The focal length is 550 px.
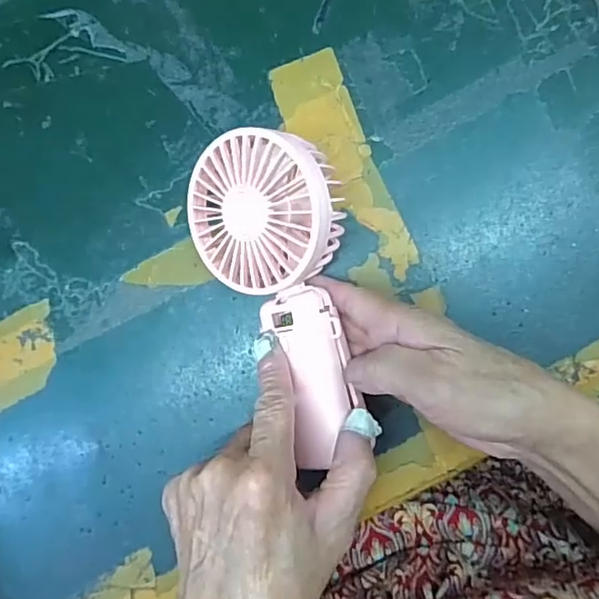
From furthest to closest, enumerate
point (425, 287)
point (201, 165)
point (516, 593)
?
point (425, 287) → point (201, 165) → point (516, 593)

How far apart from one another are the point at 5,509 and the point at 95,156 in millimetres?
227

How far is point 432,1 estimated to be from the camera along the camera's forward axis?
1.063ft

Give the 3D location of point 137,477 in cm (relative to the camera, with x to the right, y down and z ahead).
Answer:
(-9.7, 10.6, 35.4)

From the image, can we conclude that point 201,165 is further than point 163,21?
No

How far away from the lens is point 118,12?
1.147ft

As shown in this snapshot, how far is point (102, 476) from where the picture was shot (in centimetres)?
35.8

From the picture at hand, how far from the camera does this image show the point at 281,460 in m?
0.249

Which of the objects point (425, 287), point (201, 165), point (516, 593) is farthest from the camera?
point (425, 287)

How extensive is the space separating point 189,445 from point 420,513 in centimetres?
14.9

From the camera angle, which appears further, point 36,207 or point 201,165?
point 36,207

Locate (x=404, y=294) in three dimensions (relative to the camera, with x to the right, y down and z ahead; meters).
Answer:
(0.064, -0.004, 0.330)

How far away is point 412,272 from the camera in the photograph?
12.96 inches

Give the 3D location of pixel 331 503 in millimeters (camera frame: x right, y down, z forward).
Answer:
(15, 92, 260)

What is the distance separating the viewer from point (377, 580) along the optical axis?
325 millimetres

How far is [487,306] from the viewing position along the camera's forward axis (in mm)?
325

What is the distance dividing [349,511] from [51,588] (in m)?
0.218

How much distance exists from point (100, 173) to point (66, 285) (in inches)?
2.90

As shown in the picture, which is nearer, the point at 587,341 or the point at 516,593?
the point at 516,593

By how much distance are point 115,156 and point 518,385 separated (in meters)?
0.274

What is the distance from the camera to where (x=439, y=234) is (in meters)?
0.327

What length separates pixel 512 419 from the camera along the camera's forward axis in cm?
23.7

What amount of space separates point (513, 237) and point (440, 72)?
0.112 meters
